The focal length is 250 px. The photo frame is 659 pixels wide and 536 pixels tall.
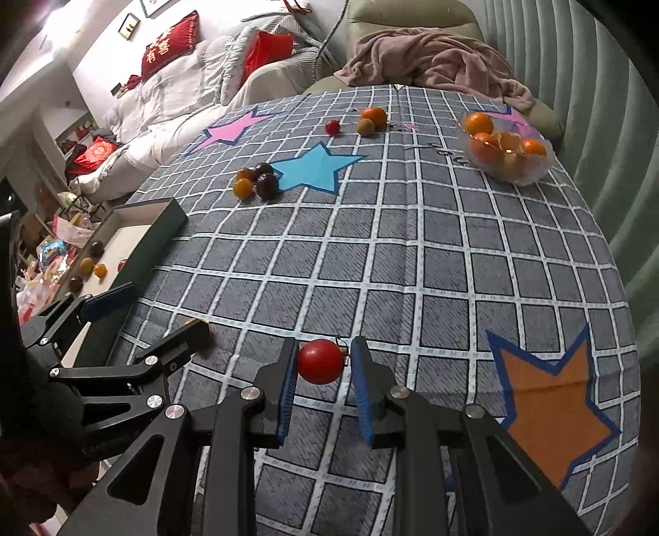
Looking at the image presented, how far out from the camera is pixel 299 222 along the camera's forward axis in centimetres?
22.7

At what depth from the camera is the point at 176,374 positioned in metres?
0.17

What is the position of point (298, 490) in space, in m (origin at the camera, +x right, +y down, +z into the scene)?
(-0.014, 0.119, 0.109)

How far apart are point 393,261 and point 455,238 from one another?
59mm

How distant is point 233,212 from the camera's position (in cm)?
26.0

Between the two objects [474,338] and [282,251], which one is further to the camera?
[282,251]

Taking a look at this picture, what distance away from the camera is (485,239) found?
178 millimetres

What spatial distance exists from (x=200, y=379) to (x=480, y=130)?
369 millimetres

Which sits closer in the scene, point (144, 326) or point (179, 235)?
point (144, 326)

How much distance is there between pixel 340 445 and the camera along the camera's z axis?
0.12 m

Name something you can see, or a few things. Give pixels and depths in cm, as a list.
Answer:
- fruit bowl (506,152): 18.1 cm

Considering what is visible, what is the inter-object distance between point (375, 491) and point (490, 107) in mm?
618

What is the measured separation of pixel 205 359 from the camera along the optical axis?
16.8 cm

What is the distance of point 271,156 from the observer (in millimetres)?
321

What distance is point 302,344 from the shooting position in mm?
160

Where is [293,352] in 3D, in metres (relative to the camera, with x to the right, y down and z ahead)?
(-0.013, 0.030, 0.106)

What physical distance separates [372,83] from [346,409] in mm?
941

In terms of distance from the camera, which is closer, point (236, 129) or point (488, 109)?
point (488, 109)
